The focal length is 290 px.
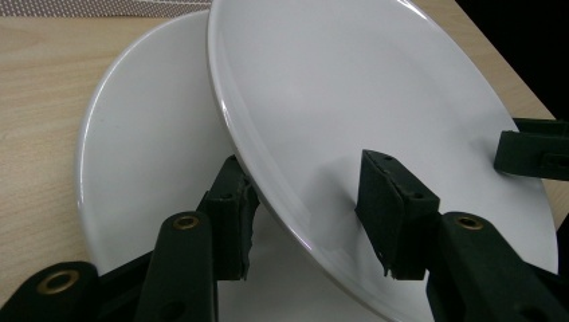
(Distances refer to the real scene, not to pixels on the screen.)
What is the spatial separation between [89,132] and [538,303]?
0.134 m

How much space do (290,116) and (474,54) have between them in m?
0.399

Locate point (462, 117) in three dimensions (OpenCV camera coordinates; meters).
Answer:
(0.120, -0.029, 0.193)

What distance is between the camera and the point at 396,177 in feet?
0.264

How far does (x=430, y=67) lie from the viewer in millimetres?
199

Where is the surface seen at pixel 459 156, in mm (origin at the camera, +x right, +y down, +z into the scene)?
(109, -3, 179)

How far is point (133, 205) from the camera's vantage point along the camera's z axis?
4.16 inches

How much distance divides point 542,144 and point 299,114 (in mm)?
131

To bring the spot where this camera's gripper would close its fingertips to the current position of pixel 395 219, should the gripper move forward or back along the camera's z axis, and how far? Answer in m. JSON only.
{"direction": "back", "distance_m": 0.038}

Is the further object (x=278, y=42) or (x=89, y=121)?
(x=278, y=42)

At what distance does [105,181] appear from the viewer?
0.347 ft

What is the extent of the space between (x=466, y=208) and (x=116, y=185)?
0.551 feet

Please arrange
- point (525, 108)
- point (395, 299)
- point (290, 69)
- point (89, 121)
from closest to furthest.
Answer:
point (395, 299), point (89, 121), point (290, 69), point (525, 108)

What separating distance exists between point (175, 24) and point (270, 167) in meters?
0.099

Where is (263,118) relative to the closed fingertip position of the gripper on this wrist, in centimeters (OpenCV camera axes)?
(-1.8, -2.2, -0.7)

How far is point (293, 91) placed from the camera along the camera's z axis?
0.410 feet

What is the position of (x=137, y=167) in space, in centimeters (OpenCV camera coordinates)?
(-5.7, 0.3, 11.4)

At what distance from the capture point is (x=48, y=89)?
0.423ft

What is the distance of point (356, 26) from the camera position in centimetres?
17.9

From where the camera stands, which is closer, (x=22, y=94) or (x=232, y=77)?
(x=232, y=77)

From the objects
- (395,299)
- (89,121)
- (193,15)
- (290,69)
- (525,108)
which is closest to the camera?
(395,299)

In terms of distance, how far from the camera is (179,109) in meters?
0.132

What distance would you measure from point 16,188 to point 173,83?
0.072 meters

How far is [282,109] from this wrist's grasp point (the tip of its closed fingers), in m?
0.029

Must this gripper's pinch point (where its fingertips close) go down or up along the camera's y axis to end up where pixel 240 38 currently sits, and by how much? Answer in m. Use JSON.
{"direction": "up", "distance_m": 0.054}

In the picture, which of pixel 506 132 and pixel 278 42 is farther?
pixel 506 132

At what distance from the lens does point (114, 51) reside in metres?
0.152
